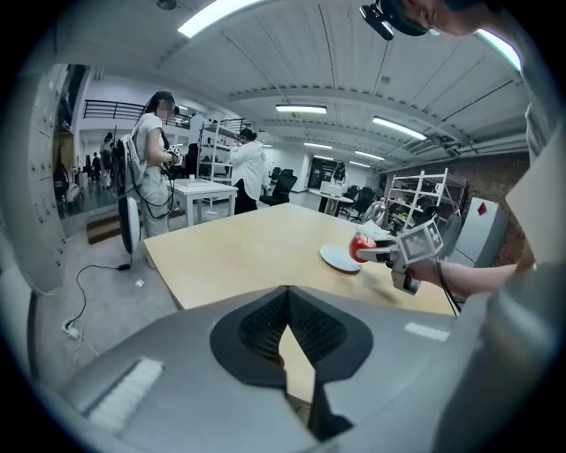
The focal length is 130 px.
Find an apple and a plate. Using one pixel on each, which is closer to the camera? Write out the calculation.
Apple: at (360, 241), depth: about 34.0 cm
Plate: at (337, 255), depth: about 44.8 cm
Compare the depths: 34.0 < 44.8
Closer: apple
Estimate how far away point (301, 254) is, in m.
0.429
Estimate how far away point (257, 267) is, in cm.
33.4
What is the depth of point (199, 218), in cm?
179.9
